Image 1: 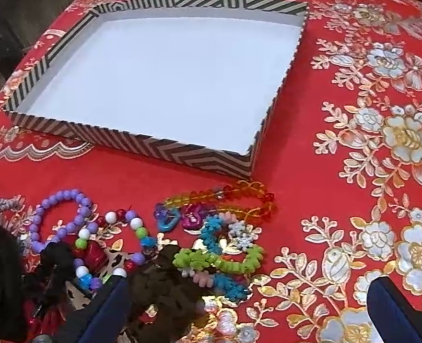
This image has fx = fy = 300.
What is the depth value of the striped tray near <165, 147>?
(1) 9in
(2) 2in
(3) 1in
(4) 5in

(1) 9in

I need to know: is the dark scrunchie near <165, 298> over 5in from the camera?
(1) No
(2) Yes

(2) Yes

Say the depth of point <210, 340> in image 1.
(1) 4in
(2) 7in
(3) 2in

(2) 7in

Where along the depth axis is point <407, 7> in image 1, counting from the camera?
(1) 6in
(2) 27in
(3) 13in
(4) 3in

(3) 13in

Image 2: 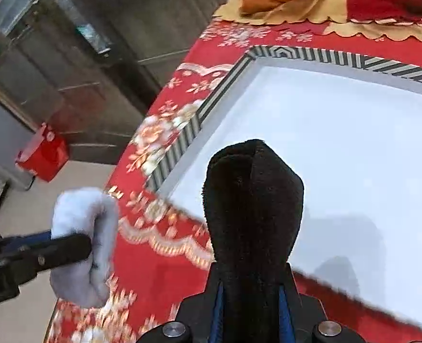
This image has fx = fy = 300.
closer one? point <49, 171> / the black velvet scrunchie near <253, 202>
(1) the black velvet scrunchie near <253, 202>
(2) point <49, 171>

(1) the black velvet scrunchie near <253, 202>

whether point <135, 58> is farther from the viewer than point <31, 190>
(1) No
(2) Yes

(1) No

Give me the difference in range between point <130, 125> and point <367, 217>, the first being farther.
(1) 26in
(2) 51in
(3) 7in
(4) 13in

(2) 51in

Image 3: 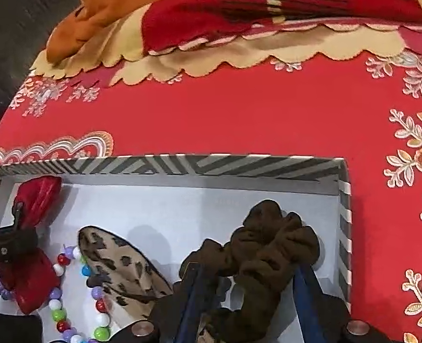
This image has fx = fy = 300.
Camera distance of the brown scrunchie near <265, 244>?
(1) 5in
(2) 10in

(1) 5in

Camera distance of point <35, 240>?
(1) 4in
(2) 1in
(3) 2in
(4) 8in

(4) 8in

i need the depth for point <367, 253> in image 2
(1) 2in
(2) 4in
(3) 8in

(3) 8in

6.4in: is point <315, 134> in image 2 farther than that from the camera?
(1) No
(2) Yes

(2) Yes

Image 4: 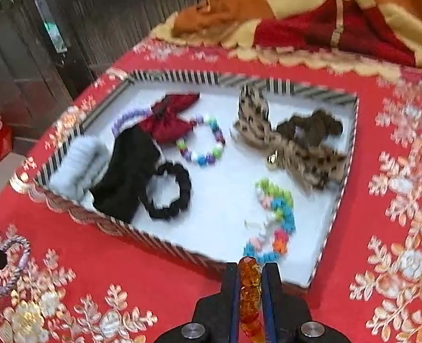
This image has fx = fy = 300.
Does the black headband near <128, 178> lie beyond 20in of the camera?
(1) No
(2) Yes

(1) No

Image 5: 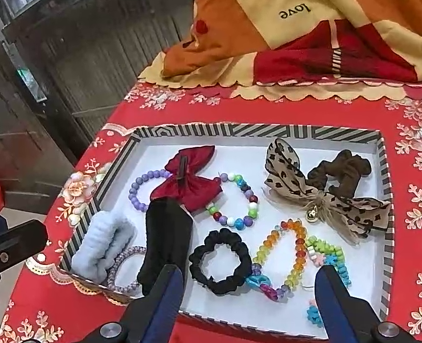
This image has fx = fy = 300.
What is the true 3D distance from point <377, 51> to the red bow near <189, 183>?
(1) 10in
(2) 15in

(2) 15in

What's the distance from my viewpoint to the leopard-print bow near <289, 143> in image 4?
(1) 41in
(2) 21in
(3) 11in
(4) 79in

(3) 11in

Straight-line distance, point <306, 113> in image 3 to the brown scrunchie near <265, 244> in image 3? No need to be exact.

4in.

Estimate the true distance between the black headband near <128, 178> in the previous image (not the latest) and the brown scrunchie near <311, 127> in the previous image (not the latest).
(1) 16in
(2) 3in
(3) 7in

(3) 7in

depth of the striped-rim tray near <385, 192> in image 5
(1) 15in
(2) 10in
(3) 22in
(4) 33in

(2) 10in

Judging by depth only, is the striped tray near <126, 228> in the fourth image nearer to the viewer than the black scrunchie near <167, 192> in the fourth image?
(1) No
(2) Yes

(2) Yes

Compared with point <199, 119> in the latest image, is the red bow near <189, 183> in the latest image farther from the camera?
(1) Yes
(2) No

(2) No

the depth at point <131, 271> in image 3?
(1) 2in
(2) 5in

(2) 5in

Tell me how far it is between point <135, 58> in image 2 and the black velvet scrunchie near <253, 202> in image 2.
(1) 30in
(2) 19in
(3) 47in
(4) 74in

(3) 47in

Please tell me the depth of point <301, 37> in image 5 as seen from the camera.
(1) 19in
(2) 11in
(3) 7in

(1) 19in

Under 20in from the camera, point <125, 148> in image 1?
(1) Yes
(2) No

(1) Yes

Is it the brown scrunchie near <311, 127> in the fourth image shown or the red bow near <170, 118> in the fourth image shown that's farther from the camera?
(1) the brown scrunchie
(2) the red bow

(2) the red bow

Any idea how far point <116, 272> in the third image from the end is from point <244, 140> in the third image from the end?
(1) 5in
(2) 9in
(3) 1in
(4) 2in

(1) 5in

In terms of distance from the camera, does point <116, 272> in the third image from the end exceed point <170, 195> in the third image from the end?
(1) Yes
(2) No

(2) No

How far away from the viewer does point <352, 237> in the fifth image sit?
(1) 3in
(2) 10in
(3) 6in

(2) 10in

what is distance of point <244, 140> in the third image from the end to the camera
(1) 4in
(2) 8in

(2) 8in

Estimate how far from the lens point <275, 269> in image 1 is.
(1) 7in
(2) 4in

(1) 7in

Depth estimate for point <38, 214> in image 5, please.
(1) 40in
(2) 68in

(2) 68in

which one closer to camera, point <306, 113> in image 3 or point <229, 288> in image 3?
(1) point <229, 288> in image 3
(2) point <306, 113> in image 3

(1) point <229, 288> in image 3

